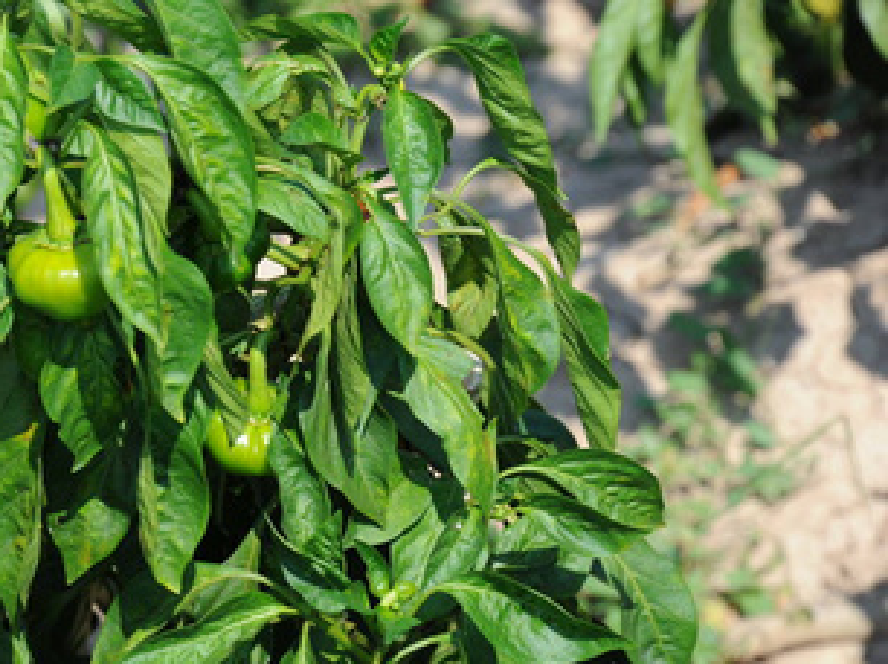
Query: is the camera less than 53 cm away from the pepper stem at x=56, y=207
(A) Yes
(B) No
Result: B
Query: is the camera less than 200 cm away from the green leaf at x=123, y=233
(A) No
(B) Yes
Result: B
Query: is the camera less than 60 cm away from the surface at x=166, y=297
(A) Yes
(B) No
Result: B
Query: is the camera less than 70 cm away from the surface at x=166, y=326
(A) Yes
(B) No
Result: B
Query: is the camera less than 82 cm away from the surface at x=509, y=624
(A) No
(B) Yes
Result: A
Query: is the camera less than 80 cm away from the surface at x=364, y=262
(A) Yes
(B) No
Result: B
